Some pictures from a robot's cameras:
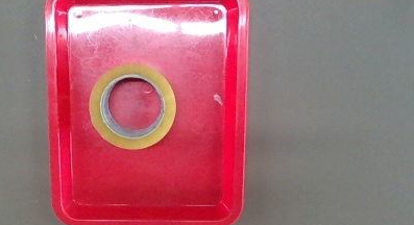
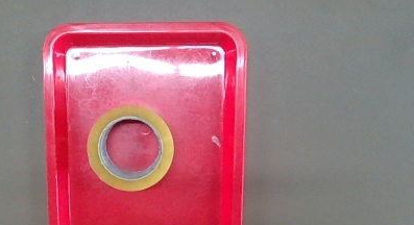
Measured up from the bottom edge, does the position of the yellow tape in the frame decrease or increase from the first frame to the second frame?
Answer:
decrease
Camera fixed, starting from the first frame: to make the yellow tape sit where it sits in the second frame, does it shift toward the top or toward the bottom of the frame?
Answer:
toward the bottom
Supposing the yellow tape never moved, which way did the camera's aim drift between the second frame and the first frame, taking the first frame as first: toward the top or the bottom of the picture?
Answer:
the top
